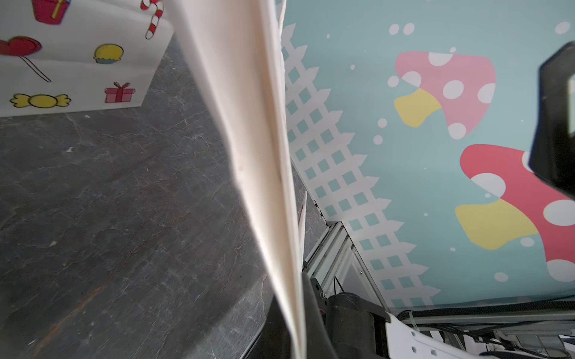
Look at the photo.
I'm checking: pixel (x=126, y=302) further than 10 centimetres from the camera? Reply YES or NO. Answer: YES
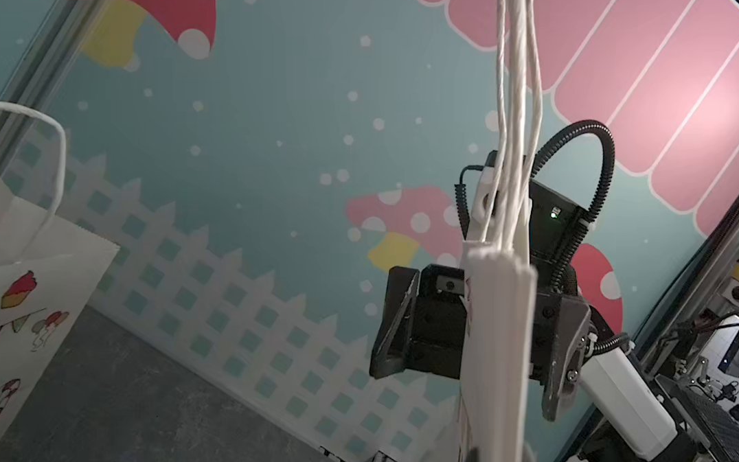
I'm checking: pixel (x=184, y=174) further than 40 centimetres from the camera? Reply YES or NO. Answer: YES
